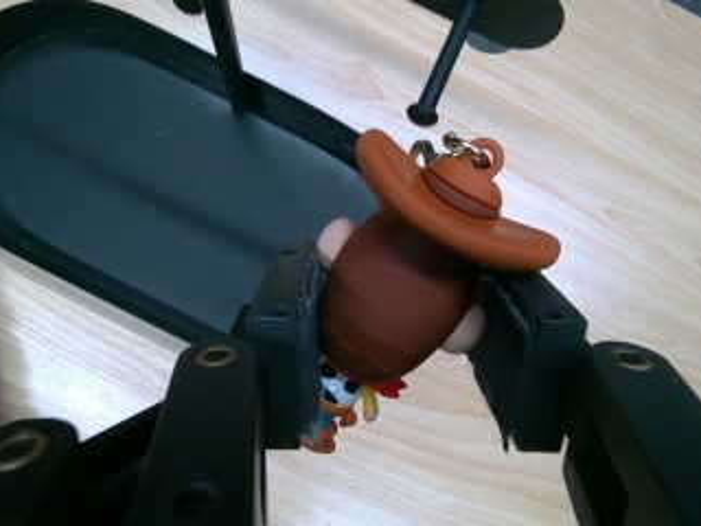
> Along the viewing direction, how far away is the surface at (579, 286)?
roughly 12.5 in
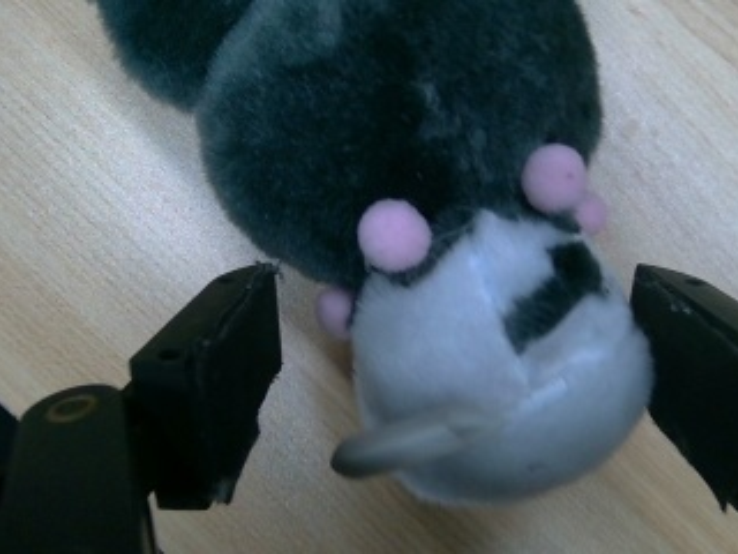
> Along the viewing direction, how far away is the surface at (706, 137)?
roughly 4.4 in
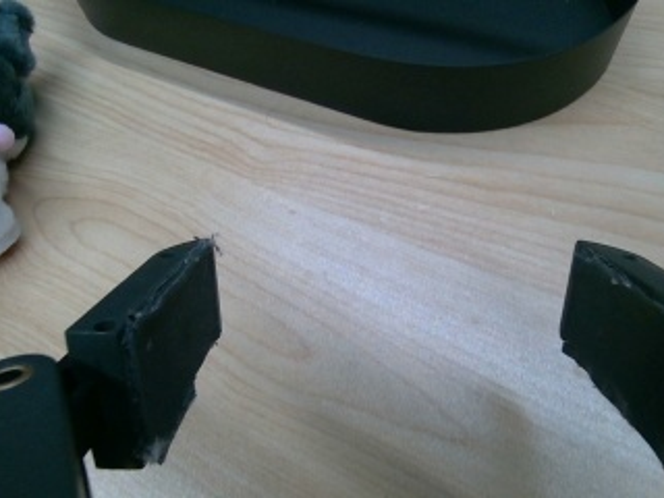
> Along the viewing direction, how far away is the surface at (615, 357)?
roughly 3.0 in
